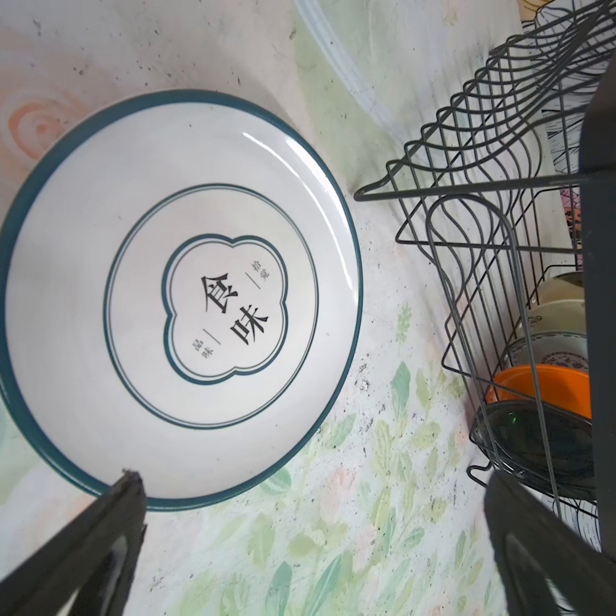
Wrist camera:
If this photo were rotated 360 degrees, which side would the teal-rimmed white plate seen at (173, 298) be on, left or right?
left
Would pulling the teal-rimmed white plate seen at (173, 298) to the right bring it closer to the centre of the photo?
yes
